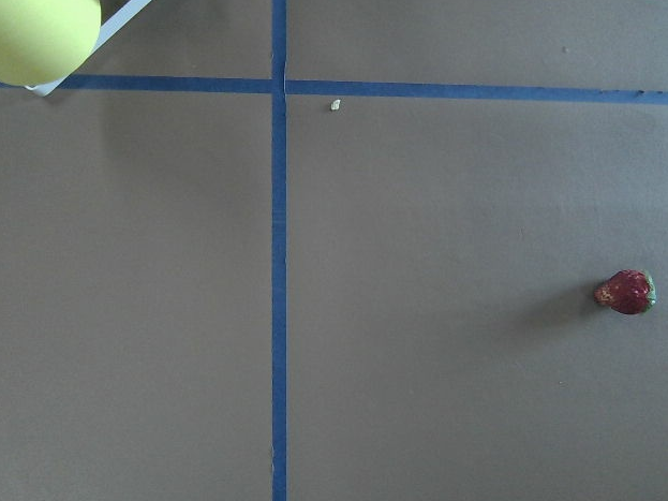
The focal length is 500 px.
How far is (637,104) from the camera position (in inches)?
14.34

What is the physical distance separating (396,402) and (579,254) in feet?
0.560

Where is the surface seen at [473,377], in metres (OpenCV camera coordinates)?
(0.100, 0.091, 0.356)

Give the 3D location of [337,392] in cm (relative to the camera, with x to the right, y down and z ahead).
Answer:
(0.2, 9.9, 34.9)

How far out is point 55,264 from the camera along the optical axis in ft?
1.094

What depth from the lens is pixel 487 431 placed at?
357 mm

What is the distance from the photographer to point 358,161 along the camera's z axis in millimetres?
349

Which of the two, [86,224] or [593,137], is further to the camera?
[593,137]

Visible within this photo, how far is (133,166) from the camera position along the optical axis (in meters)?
0.337

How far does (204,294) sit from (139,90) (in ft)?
0.472

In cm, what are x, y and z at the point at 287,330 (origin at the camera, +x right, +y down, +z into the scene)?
(-3.2, 5.6, 34.6)

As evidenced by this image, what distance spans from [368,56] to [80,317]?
0.868ft

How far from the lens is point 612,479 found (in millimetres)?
364

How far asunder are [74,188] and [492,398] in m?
0.324

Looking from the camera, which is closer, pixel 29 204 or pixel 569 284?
pixel 29 204

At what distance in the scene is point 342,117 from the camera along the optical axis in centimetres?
34.8

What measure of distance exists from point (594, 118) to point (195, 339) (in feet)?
1.066

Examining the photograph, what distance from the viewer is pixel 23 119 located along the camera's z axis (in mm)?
331

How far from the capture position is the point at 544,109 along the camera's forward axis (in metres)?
0.359

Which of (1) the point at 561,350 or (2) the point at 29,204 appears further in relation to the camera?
(1) the point at 561,350
